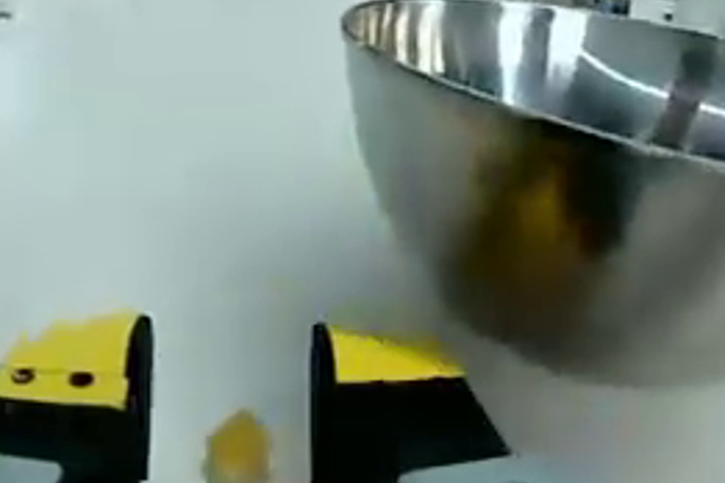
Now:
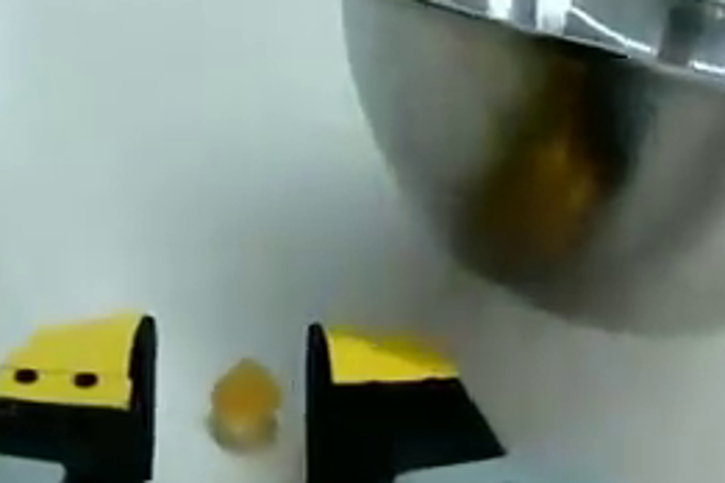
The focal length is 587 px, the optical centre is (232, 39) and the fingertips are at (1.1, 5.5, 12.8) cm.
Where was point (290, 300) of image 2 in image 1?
[294, 325]
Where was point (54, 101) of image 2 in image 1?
[72, 135]
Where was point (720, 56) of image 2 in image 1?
out of view
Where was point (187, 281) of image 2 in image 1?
[193, 302]
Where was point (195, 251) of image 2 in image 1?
[204, 274]
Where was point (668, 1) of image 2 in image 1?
[682, 42]
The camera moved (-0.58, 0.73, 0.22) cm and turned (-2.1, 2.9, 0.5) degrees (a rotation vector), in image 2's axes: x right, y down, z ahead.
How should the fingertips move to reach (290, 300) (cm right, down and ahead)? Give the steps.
Match in image 1: (294, 325)
Lens distortion: too large to triangulate
Estimated depth: about 14.9 cm
Right of the camera: about 1.6 cm
Down from the camera: about 7.1 cm
From the fingertips = (right, down, depth) - fingertips = (1.6, 7.1, 14.9) - (1.1, 5.5, 12.8) = (0.5, 1.6, 2.1) cm
Between the fingers? no
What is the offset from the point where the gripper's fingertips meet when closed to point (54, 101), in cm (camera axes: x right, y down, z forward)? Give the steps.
Match in image 1: (72, 135)
Lens distortion: small
Without the rotation = (72, 135) rotated by (2.1, -2.9, -0.5) degrees = (41, 116)
Shift in y = 116 - 101 = 15 px
Pixels from centre = 116 - 39 = 77 px
Depth = (focal length * move down - pixels from centre * move ahead) / shift = (587 * 0.73 - 77 * 0.22) / 15 = (428.51 - 16.94) / 15 = 411.57 / 15 = 27.4 cm
Right of the camera: about -8.7 cm
Down from the camera: about 3.0 cm
From the fingertips = (right, down, depth) - fingertips = (-8.7, 3.0, 27.4) - (1.1, 5.5, 12.8) = (-9.8, -2.5, 14.6) cm
Between the fingers? no
